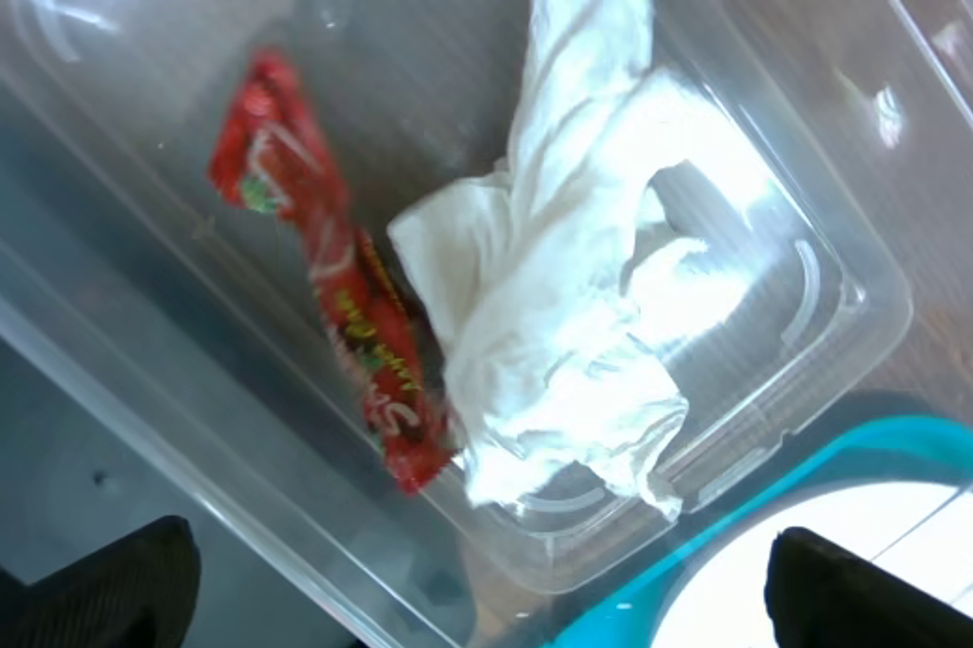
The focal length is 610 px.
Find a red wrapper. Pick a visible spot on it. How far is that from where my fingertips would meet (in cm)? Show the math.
Where the fingertips would meet: pixel (481, 553), depth ≈ 9.5 cm
Red wrapper: pixel (273, 170), depth ≈ 19.1 cm
Forward = object depth − fingertip depth = 19.1 − 9.5 = 9.6 cm
Right of the fingertips ≈ -6.7 cm
Down from the fingertips ≈ -8.7 cm
Total distance = √(forward² + right² + down²) = √(9.6² + (-6.7)² + (-8.7)²) = 14.6 cm
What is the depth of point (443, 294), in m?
0.184
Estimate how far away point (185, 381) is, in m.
0.234
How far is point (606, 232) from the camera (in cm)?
18.1
